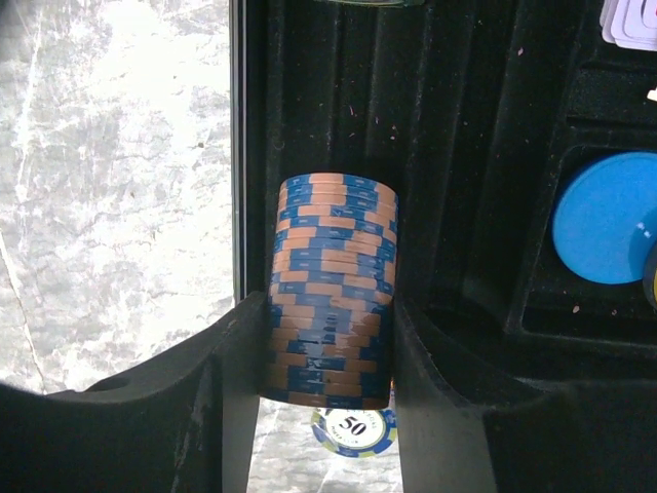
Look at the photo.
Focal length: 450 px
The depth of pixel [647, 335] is 16.4 centimetres.
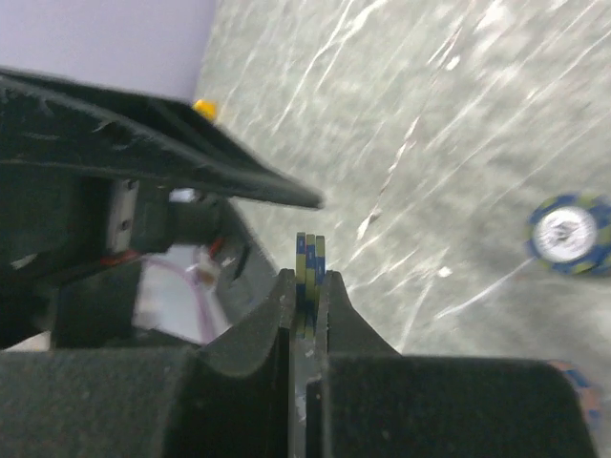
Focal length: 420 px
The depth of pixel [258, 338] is 8.6 centimetres.
